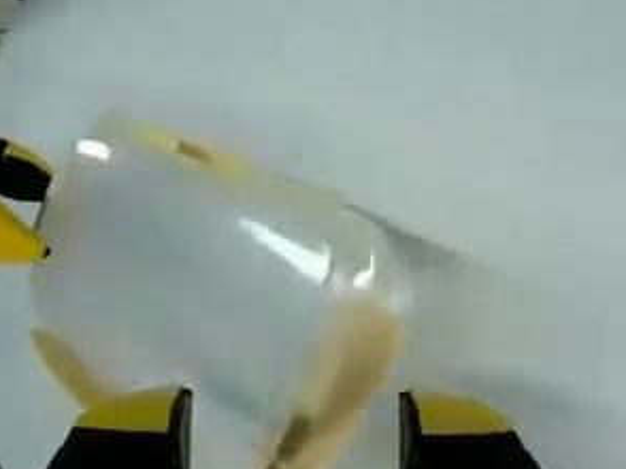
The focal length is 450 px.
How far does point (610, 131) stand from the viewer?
154 mm

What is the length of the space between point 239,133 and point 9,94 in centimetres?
42.6

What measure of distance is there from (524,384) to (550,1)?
17.2 cm

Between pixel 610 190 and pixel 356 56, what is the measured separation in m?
0.140

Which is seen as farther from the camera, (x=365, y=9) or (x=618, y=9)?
(x=365, y=9)

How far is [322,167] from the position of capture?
0.217m

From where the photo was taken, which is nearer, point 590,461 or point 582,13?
point 590,461

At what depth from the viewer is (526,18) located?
17.9 cm

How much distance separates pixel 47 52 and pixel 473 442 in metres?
0.546

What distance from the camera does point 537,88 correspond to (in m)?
0.172

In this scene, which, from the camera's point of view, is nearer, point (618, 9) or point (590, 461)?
point (590, 461)

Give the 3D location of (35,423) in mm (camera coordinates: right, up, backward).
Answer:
(-222, -160, -294)

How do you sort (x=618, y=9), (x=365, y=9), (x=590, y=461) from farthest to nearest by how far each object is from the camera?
(x=365, y=9)
(x=618, y=9)
(x=590, y=461)

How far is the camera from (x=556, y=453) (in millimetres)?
141

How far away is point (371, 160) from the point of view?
0.673ft

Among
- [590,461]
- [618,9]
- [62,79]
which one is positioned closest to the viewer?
[590,461]

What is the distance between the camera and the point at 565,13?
169mm

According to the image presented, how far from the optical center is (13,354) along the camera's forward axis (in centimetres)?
32.7

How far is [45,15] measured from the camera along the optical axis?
47.1cm

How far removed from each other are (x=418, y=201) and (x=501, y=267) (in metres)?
0.046

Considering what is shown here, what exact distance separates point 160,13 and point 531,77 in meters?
0.287

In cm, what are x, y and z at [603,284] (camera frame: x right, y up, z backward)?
(11.1, -2.1, -14.6)

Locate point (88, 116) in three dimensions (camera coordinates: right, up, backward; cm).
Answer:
(-18.8, 9.7, -33.5)
